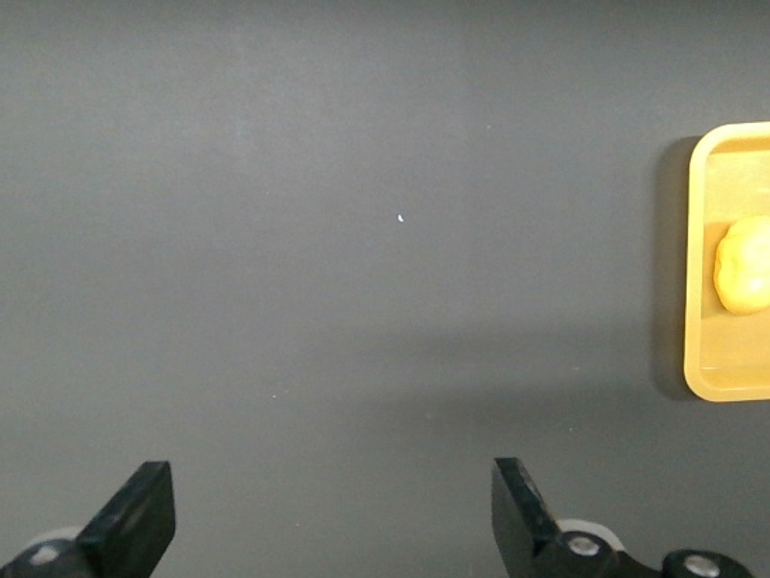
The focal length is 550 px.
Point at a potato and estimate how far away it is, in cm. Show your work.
Location: (756, 264)
Endpoints: (755, 216), (755, 313)
Apparent size = 313 - 216 = 97 px
Real size: about 8.8 cm
Depth = focal length * real size / apparent size = 550 * 8.8 / 97 = 49.9 cm
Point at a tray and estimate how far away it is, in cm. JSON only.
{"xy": [760, 375], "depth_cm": 54.2}
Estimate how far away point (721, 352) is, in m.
0.545
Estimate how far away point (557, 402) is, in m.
0.557
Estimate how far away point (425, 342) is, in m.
0.549
